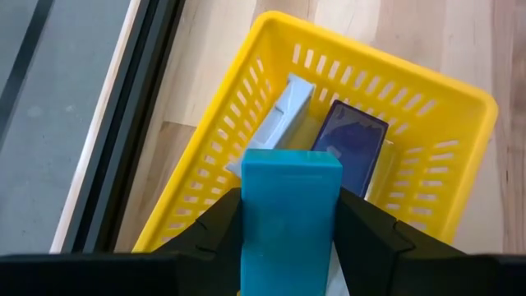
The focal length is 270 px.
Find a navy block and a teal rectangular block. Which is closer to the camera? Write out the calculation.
Navy block: at (349, 148), depth: about 13.6 cm
Teal rectangular block: at (289, 215), depth: about 9.1 cm
Comparison: 9.1 < 13.6
Closer: teal rectangular block
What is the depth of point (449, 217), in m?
0.105
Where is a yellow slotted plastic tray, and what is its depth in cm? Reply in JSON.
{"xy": [205, 148], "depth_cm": 12.0}
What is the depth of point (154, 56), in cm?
16.9
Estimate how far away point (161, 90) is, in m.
0.179
